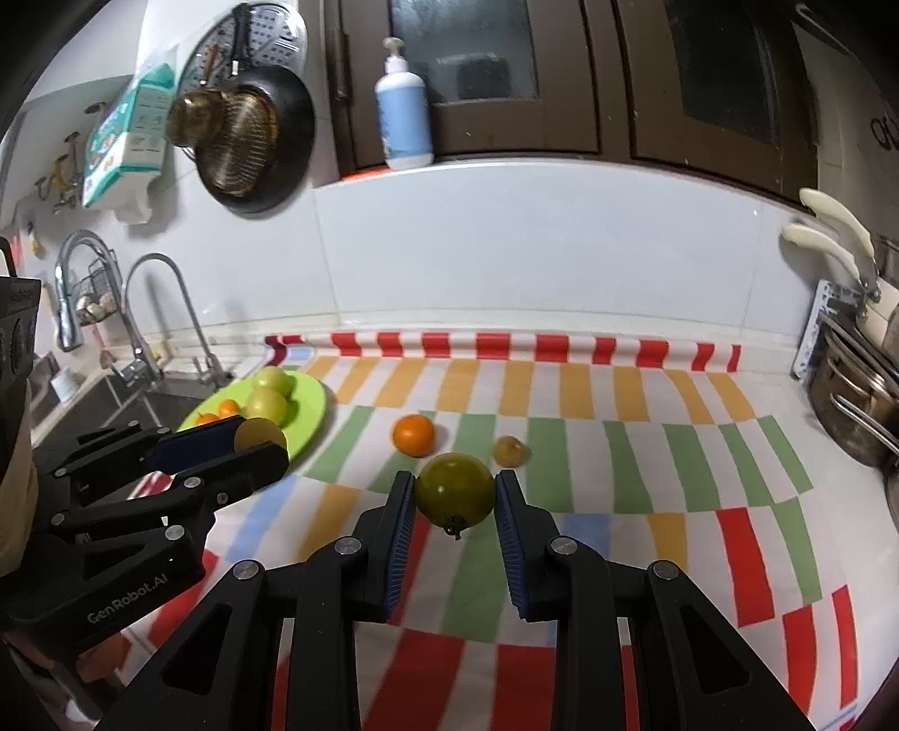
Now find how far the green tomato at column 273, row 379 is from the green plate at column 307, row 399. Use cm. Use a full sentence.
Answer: The real-world distance between the green plate at column 307, row 399 and the green tomato at column 273, row 379 is approximately 5.2 cm.
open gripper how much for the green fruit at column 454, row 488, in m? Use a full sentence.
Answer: For the green fruit at column 454, row 488, the width is 0.027 m.
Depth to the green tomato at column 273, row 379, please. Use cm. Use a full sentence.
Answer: In camera coordinates, the green tomato at column 273, row 379 has a depth of 38.1 cm.
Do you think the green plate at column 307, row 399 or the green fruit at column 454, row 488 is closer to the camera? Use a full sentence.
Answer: The nearer to the camera, of the green plate at column 307, row 399 and the green fruit at column 454, row 488, is the green fruit.
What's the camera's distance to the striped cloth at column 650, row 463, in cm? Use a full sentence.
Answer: The striped cloth at column 650, row 463 appears at a camera distance of 27.9 cm.
